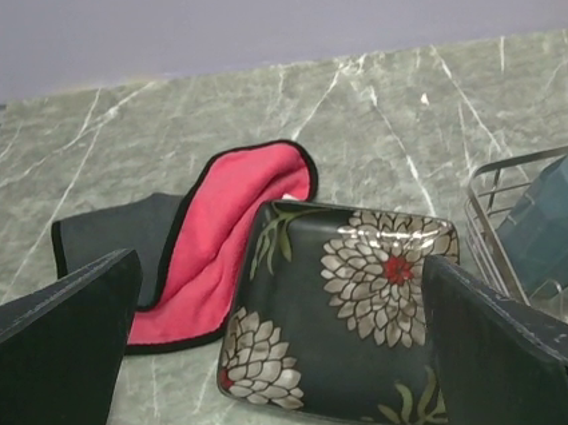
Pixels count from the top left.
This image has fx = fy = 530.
- Suppose you drive the end effector forward by 8 centimetres. Would you still come up short of the square flowered plate at <326, 340>? Reply YES or NO.
- YES
- In which direction and by how much should the end effector translate sideways to align with the square flowered plate at <326, 340>? Tell me briefly.
- Approximately 2.7 centimetres right.
- How far is the red-pink cloth at <243, 178> from the end effector fingertips? Tell me briefly.
- Looks like 38.2 centimetres.
- Determine if the end effector, advanced 30 centimetres along its pointing direction, would still be short of the grey-blue mug at <564, 231>. Reply YES or NO.
- NO
- Does the grey-blue mug at <564, 231> lie left or right of the jaws? Tell me briefly.
- The grey-blue mug at <564, 231>? right.
